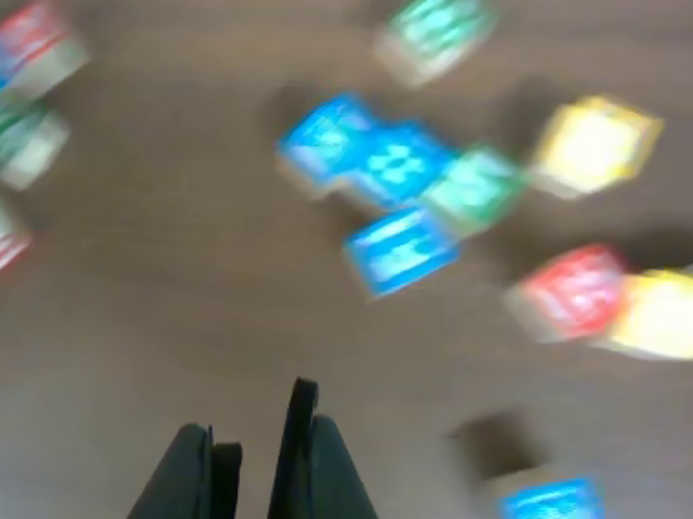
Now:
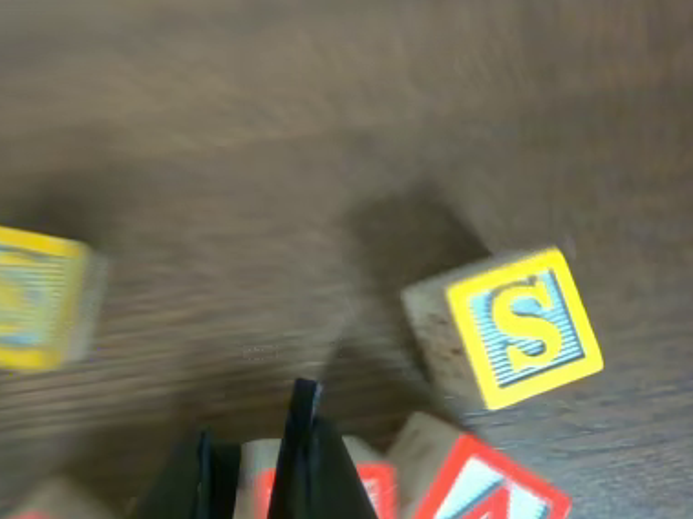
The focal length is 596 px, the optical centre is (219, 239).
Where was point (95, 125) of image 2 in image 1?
[619, 77]
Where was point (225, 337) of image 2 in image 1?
[676, 208]
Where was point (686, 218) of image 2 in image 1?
out of view
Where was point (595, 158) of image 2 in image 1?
out of view
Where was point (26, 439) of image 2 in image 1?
[547, 232]
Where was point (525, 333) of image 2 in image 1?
out of view
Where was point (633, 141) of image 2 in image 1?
out of view
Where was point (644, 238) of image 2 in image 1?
out of view
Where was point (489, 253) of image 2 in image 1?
out of view
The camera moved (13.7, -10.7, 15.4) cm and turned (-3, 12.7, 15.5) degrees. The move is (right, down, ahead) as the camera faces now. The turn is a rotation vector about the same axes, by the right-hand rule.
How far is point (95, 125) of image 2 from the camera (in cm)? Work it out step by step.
Match in image 1: (619, 77)
Lens distortion: small
With the camera's turn undone = (619, 77) rotated by (3, -12.7, -15.5) degrees = (402, -14)
Shift in x = 402 - 95 = 307 px
Pixels from centre = 402 - 219 = 183 px
Depth = (focal length * move right - pixels from centre * move ahead) / shift = (596 * 13.7 - 183 * 15.4) / 307 = (8165.2 - 2818.2) / 307 = 5347 / 307 = 17.4 cm
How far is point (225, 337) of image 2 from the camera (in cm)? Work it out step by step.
Match in image 1: (676, 208)
Lens distortion: small
With the camera's turn undone = (676, 208) rotated by (3, -12.7, -15.5) degrees = (473, 92)
Shift in x = 473 - 225 = 248 px
Pixels from centre = 473 - 219 = 254 px
Depth = (focal length * move right - pixels from centre * move ahead) / shift = (596 * 13.7 - 254 * 15.4) / 248 = (8165.2 - 3911.6) / 248 = 4253.6 / 248 = 17.2 cm
